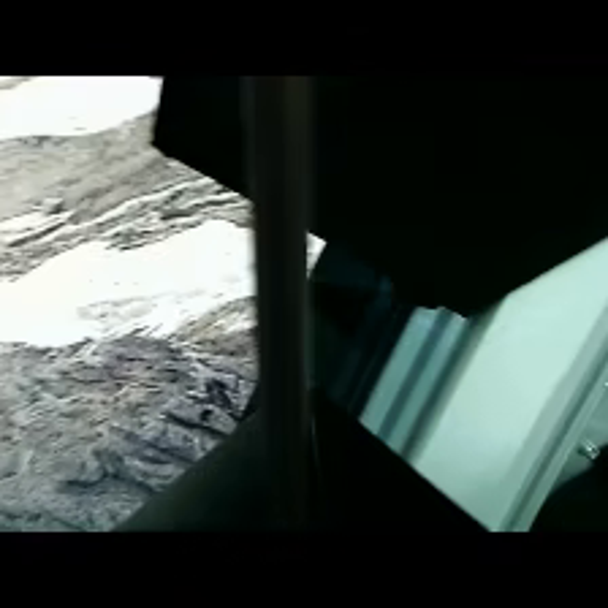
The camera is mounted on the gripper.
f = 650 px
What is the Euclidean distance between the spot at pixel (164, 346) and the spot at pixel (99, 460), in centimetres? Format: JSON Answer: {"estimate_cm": 7.5}
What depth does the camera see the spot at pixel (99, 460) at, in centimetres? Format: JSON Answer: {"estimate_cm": 36.1}
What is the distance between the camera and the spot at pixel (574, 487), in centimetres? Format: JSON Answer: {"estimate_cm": 36.1}
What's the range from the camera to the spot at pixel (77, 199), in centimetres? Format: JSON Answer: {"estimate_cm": 32.4}
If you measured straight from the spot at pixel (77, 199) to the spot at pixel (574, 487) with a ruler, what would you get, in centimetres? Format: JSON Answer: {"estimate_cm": 30.7}
